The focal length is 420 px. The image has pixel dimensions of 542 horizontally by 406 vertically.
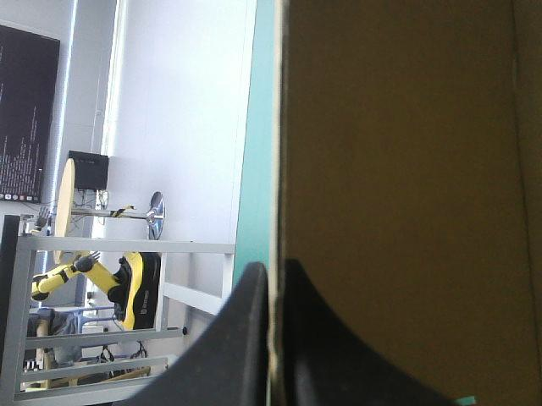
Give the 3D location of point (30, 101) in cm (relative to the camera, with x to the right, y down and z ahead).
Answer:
(-200.2, -68.8, 358.0)

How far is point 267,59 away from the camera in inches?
23.00

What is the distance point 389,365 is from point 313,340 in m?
0.014

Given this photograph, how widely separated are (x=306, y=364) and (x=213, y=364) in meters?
0.015

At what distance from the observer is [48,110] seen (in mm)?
3647

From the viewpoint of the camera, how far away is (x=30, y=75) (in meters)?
3.588

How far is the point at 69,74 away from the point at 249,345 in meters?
4.198

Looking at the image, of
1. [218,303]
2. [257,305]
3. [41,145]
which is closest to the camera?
[257,305]

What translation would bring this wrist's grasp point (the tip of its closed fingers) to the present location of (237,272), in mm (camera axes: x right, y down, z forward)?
(-43, 93, 454)

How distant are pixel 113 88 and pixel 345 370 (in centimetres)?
426.1

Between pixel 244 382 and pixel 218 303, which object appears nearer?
pixel 244 382

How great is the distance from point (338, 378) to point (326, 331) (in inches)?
0.63

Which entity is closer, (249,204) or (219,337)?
(219,337)

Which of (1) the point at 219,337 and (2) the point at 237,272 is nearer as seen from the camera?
(1) the point at 219,337

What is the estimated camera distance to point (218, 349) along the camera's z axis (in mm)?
75

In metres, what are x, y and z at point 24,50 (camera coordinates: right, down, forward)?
(-2.053, -1.116, 3.570)

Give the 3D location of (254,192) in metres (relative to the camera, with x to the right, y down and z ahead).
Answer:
(-0.018, 0.014, 0.566)

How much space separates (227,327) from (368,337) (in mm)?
87

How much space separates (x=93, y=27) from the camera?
388.2cm

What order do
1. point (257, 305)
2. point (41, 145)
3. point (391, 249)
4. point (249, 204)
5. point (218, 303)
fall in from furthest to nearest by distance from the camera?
point (41, 145)
point (218, 303)
point (249, 204)
point (391, 249)
point (257, 305)

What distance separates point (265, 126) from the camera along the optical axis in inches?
22.23

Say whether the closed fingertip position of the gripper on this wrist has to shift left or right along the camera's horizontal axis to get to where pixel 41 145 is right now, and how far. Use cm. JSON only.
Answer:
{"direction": "left", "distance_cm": 192.8}

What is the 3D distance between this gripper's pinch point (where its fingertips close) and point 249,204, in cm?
45.3

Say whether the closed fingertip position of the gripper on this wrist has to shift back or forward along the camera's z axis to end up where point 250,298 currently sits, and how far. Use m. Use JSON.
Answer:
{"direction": "back", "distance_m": 0.027}

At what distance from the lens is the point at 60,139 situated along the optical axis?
12.105ft

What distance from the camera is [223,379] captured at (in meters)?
0.065

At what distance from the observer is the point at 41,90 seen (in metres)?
3.626
